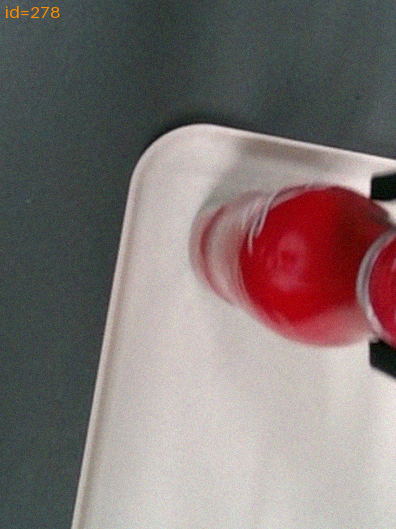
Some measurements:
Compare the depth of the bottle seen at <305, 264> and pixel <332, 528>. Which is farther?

pixel <332, 528>

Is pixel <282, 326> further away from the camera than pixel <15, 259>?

no

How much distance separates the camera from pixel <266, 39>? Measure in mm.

approximately 302 mm

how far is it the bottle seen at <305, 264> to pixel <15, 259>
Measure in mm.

approximately 170 mm

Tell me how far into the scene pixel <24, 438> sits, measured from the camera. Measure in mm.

approximately 305 mm

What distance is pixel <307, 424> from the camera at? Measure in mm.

approximately 315 mm

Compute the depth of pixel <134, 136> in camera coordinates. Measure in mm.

approximately 300 mm

